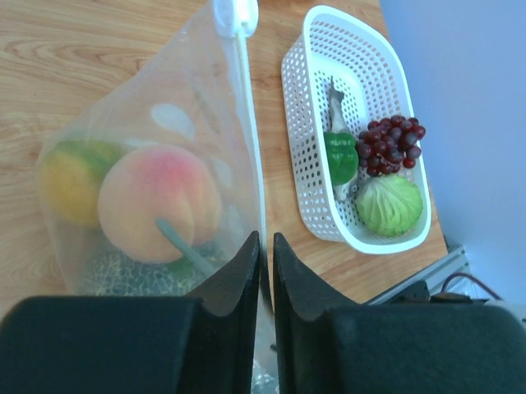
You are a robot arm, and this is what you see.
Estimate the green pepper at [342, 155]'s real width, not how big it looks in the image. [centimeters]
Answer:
3.8 centimeters
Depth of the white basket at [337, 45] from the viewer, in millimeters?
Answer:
527 millimeters
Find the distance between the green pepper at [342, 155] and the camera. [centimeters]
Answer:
39.5 centimeters
